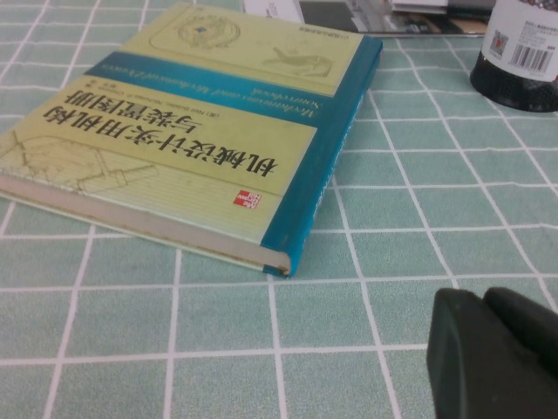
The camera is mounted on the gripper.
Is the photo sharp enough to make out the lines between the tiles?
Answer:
Yes, they are clear
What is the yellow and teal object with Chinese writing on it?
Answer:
A hardcover book
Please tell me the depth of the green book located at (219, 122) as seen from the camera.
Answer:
14.3 inches
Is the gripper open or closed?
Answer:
It can't be told for certain, because only a dark part at the lower right edge is in view.
